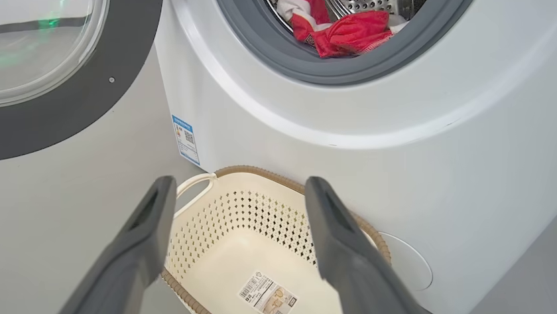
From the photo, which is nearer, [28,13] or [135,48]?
[28,13]

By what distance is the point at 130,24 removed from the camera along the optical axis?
0.406 meters

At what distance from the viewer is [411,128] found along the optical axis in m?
0.370

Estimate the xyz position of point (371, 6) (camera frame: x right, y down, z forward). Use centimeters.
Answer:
(18.4, -30.0, 66.1)

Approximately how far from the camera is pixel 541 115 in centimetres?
28.0

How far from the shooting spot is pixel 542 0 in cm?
25.2

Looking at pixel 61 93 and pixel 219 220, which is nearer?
pixel 61 93

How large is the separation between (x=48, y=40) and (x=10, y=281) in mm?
411

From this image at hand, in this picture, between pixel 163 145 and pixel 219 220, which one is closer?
pixel 219 220

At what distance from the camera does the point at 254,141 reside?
1.726ft

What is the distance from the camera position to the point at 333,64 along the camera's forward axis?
38.7cm

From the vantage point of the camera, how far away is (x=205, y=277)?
524 mm

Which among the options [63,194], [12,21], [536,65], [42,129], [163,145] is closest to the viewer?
[536,65]

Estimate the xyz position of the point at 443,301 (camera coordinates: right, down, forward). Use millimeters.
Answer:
(206, 181, 456)

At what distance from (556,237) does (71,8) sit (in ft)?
2.730

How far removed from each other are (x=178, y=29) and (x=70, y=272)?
0.441 meters

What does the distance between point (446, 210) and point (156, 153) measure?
0.600 metres

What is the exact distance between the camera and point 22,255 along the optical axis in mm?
527

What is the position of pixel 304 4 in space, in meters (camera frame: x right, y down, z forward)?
(0.037, -0.219, 0.464)

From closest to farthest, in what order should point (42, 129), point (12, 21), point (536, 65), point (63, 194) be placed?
point (536, 65) < point (12, 21) < point (42, 129) < point (63, 194)

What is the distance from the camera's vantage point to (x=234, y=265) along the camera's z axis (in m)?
0.542

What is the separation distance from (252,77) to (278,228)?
25.3 centimetres

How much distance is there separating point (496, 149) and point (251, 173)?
12.66 inches
